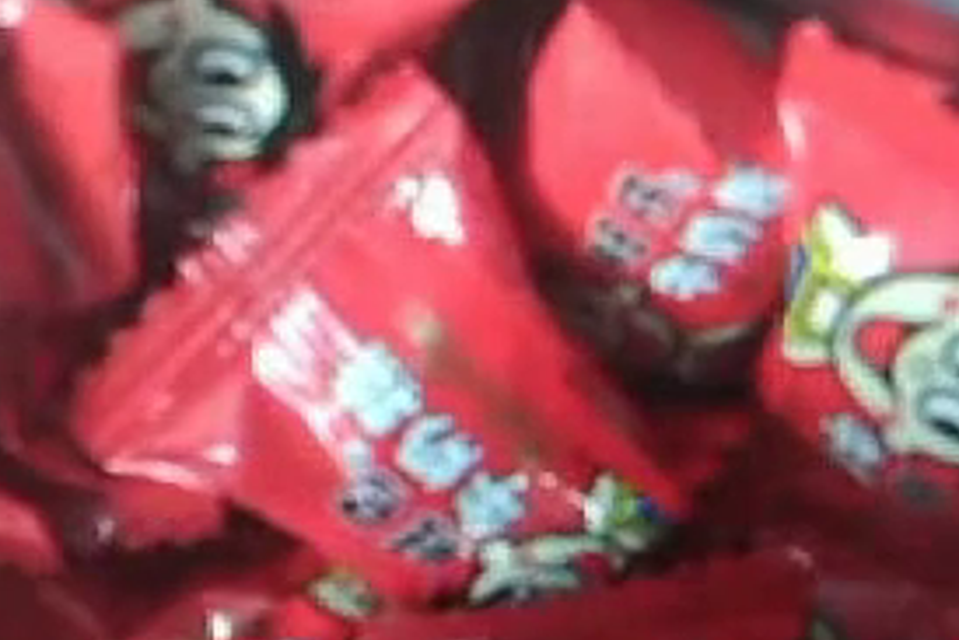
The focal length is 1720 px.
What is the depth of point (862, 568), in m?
0.11
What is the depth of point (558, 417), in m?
0.10
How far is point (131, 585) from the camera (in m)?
0.11
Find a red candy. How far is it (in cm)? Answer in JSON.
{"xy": [411, 421], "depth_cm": 10.0}
